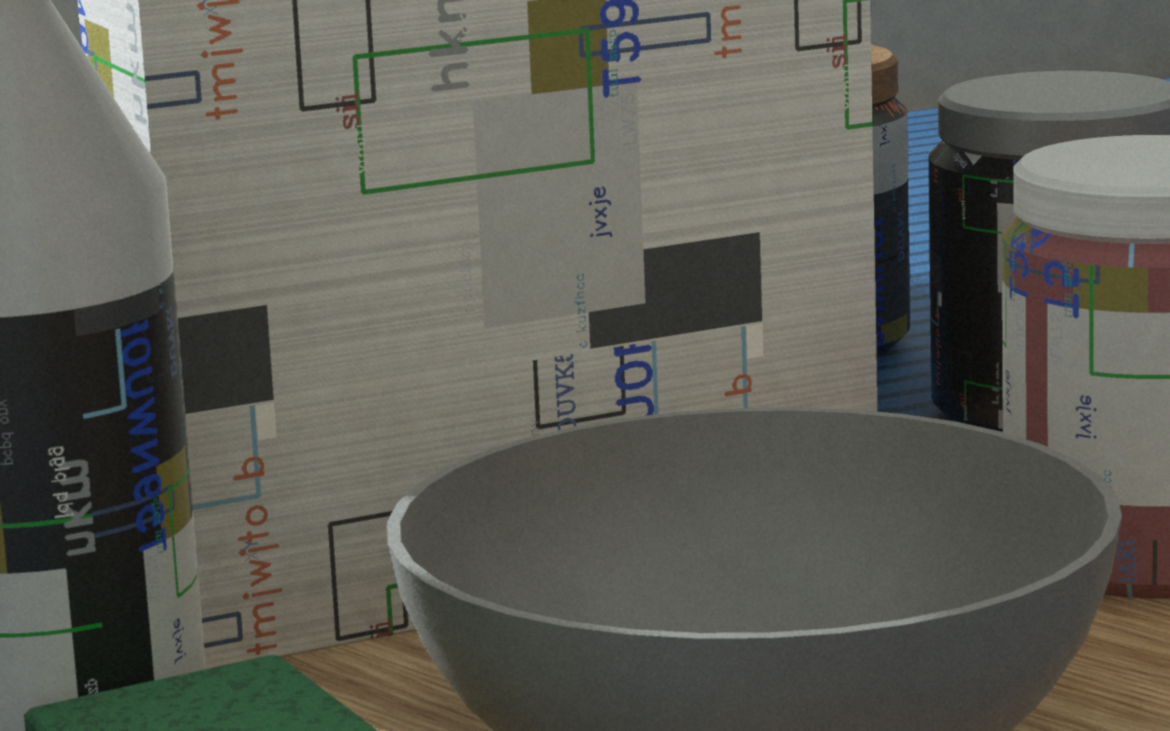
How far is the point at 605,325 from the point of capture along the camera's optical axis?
2.649 ft

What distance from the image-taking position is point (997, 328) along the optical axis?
93.4 cm

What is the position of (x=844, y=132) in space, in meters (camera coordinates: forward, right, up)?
(0.825, 0.071, 0.064)

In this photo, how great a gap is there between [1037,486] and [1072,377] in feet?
0.237

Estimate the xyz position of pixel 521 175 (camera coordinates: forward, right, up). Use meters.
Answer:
(0.787, -0.017, 0.050)

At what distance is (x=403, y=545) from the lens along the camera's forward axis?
0.677m

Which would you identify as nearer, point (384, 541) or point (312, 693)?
point (312, 693)

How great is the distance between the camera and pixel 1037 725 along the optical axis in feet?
2.373

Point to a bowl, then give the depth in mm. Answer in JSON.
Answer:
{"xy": [756, 565], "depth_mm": 766}

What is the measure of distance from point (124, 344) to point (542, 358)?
16.9cm

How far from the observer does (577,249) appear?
0.799m

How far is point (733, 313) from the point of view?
82.3cm

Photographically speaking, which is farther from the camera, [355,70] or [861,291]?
[861,291]

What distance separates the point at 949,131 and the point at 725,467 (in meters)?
0.211

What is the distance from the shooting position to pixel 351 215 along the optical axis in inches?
30.29

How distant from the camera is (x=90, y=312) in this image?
0.651m

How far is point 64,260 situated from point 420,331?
0.512 ft
